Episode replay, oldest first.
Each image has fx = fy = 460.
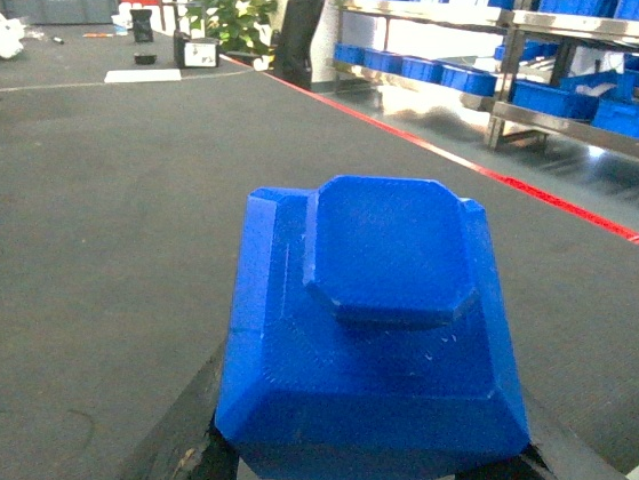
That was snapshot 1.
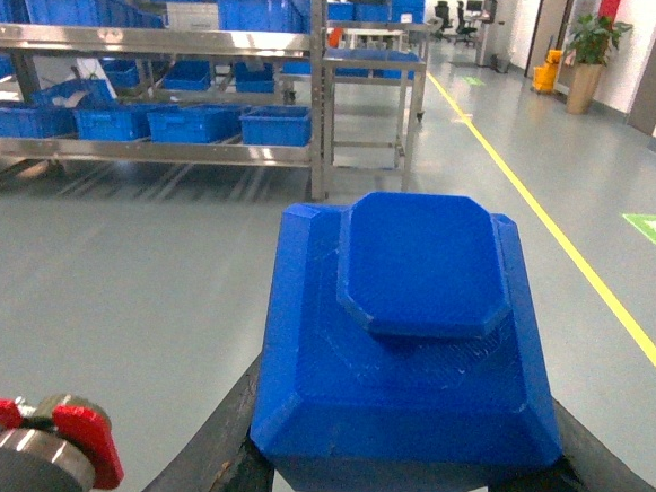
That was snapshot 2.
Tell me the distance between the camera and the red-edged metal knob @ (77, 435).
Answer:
14.5 in.
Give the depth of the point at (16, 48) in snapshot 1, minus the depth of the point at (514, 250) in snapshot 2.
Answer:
56.6 in.
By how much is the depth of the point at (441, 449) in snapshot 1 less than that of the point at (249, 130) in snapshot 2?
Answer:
93.4 in.
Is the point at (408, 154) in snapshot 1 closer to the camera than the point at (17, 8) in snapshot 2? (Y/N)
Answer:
Y.
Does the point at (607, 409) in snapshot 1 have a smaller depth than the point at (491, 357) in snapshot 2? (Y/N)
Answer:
N.
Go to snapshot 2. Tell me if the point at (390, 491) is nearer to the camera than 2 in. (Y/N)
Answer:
N.
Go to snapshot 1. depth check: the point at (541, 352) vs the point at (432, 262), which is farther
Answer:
The point at (541, 352).
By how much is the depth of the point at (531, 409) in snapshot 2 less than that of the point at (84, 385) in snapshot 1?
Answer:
11.3 in.
